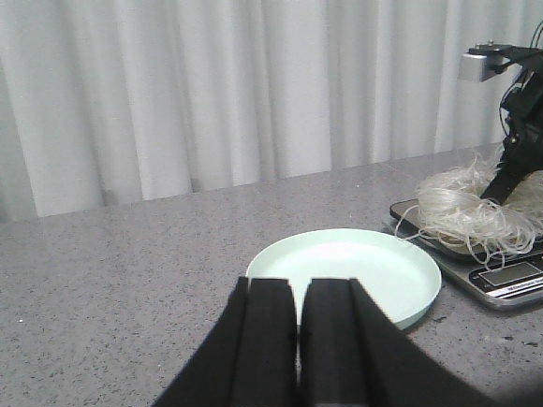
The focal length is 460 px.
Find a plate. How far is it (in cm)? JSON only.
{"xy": [400, 276], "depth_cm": 45.2}
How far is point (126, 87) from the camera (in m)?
0.660
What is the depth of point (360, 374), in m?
0.081
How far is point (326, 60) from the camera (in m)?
0.742
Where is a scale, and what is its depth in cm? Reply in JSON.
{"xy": [531, 278], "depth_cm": 40.9}
